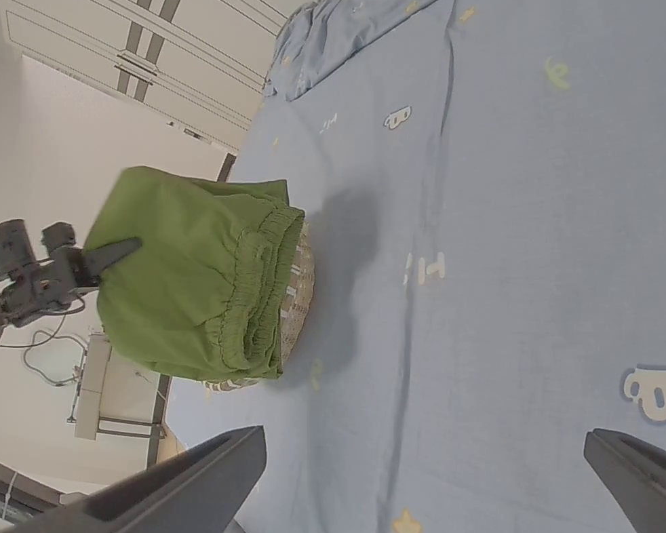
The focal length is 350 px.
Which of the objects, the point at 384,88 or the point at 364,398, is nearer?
the point at 364,398

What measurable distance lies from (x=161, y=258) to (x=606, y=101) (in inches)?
18.91

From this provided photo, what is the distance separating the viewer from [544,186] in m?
0.248

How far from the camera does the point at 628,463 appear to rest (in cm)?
5.7

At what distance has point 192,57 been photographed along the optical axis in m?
1.597

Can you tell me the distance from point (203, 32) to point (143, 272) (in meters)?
1.511

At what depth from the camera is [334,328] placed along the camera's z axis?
0.423m

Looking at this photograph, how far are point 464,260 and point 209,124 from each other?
229.1 cm

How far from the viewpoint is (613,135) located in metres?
0.205

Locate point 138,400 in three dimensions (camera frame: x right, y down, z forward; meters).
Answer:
(-1.802, 1.179, 2.992)

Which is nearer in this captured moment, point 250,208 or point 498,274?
point 498,274

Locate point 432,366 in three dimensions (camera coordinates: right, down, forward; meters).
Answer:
(0.084, 0.088, 0.290)

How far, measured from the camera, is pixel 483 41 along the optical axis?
14.55 inches

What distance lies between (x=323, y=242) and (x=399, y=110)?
21.9cm

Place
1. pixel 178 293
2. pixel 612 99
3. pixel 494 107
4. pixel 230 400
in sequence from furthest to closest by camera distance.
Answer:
pixel 230 400
pixel 178 293
pixel 494 107
pixel 612 99

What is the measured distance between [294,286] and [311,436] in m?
0.182

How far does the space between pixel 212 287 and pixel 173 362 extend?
99 millimetres

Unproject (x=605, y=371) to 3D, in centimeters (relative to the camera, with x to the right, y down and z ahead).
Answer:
(16.7, 6.8, 17.1)

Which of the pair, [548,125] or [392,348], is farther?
[392,348]

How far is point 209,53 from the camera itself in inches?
60.76

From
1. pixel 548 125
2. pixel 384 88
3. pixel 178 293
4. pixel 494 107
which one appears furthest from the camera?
pixel 384 88

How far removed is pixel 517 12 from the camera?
33.5 centimetres

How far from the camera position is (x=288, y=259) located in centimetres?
42.4
